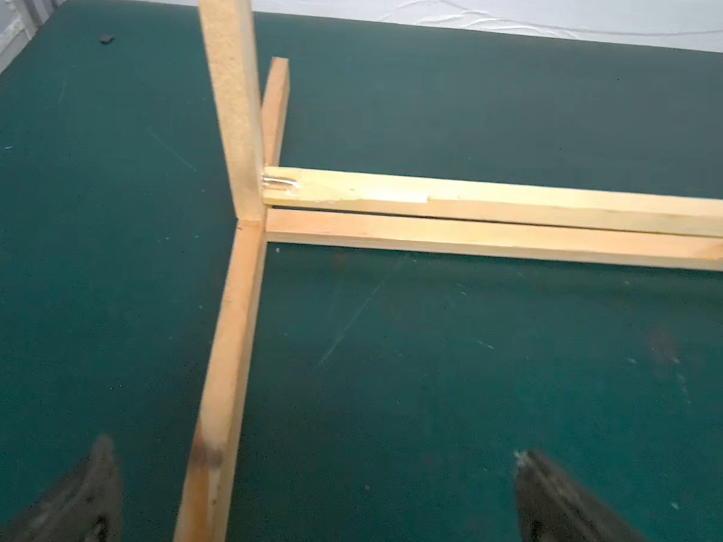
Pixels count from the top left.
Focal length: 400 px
Is it the case that the point at [185, 286] lies farther from the camera than the point at [509, 178]?
Answer: No
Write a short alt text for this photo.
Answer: Pale wooden strips joined into a frame stand on a dark green surface.
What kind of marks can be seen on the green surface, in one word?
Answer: Scratches
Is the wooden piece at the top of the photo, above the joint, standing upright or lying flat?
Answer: It is standing upright.
How far from the point at [131, 261] is the dark green worktop at pixel [558, 394]? Measure in mm.
Answer: 205
